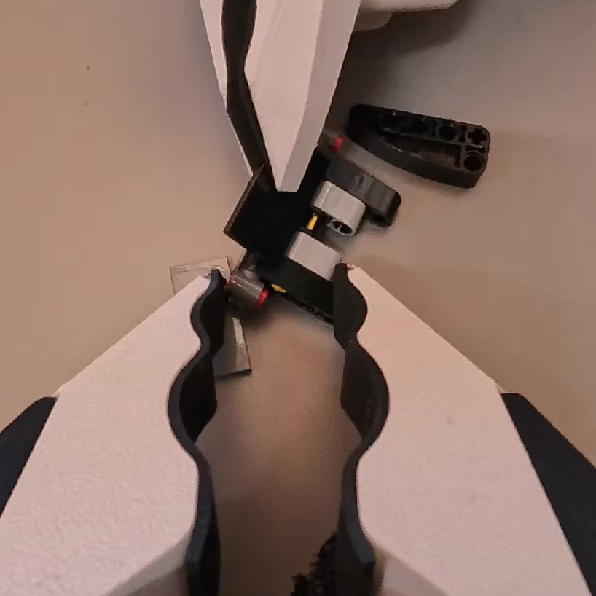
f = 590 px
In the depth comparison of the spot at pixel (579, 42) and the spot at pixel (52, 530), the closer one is the spot at pixel (52, 530).
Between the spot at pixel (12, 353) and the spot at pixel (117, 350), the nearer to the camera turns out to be the spot at pixel (117, 350).
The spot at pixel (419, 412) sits 9.0 centimeters from the camera.
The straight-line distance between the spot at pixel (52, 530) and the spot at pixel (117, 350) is 3.8 centimeters.
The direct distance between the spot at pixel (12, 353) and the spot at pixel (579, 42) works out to 18.8 centimeters.
